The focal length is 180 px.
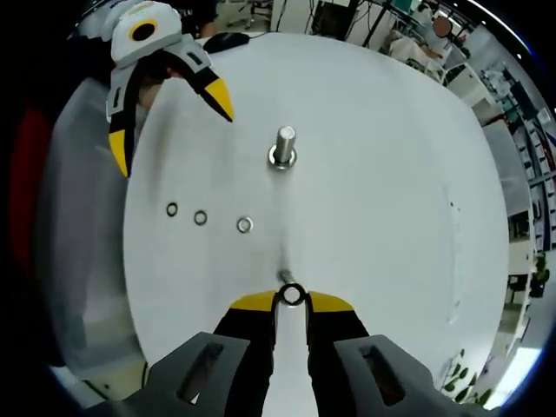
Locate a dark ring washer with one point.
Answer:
(294,295)

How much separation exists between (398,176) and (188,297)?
349 mm

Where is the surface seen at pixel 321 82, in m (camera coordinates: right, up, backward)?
(0.067, 0.240, -0.274)

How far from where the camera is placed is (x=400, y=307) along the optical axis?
21.4 centimetres

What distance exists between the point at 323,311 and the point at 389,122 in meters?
0.341

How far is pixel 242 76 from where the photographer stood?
260 mm

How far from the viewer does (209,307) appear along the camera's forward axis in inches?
7.55

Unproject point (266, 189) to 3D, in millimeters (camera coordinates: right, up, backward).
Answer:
(-22, 29, -226)

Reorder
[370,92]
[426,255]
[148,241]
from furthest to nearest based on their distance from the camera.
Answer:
[370,92]
[426,255]
[148,241]

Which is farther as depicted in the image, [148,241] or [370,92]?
[370,92]

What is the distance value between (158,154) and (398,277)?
15.72 inches

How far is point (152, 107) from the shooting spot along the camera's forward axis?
23.3 cm

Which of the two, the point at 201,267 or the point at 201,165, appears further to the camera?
the point at 201,165

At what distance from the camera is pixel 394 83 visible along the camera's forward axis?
311 mm

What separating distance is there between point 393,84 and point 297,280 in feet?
1.554

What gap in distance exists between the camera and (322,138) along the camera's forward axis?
249 mm

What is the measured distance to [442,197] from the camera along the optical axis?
0.261 meters

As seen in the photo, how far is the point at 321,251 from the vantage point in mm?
219
